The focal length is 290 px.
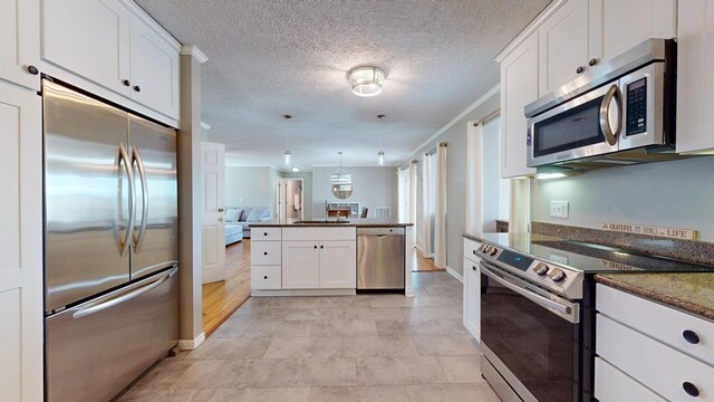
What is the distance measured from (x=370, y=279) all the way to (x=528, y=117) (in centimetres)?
250

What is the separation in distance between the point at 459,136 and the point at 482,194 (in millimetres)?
1050

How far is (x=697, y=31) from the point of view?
1.03 metres

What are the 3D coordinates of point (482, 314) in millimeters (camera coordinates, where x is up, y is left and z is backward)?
(-765, -848, -1956)

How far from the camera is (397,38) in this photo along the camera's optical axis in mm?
2123

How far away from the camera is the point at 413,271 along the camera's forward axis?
4.74m

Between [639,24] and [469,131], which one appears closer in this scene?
[639,24]

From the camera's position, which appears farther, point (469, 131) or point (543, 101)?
point (469, 131)

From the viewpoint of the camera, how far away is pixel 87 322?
146cm

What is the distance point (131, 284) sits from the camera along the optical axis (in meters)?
1.73

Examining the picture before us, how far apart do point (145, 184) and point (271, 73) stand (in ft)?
4.92

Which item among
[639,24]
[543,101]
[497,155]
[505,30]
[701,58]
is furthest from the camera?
[497,155]

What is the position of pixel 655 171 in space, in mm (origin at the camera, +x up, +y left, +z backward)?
(147, -1481, -1437)

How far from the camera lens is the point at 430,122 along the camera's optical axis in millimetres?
4500

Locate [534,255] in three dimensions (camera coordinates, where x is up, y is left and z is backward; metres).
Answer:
(-0.27, -0.89, -1.45)

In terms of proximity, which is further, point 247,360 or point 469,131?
point 469,131

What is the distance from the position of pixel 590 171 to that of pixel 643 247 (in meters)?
0.56

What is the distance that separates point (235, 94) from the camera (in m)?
3.24

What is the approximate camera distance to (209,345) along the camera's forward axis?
2.37 metres

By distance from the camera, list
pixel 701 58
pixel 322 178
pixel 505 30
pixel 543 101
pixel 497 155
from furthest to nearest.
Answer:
1. pixel 322 178
2. pixel 497 155
3. pixel 505 30
4. pixel 543 101
5. pixel 701 58

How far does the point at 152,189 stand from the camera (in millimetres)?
1899

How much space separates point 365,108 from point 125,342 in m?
3.28

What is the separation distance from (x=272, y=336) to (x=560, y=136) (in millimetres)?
2577
